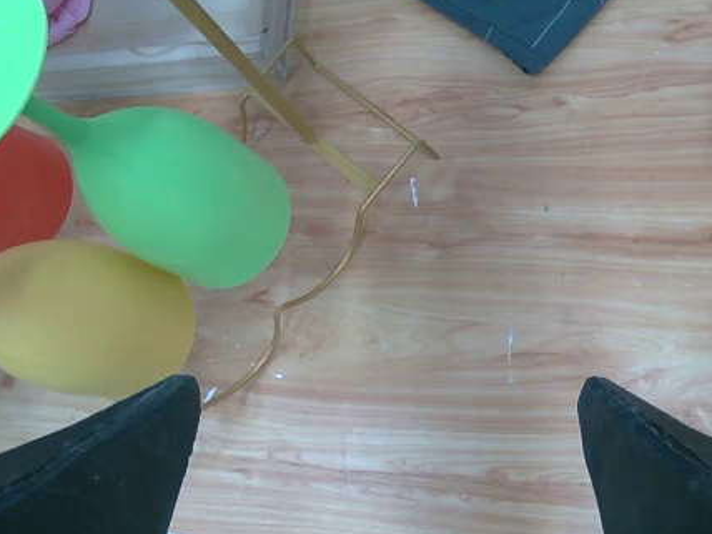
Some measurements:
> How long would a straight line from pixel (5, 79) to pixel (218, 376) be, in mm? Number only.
361
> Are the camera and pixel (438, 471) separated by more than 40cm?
Yes
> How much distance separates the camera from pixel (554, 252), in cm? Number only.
48.5
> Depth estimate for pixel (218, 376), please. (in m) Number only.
0.553
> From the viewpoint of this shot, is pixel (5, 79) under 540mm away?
Yes
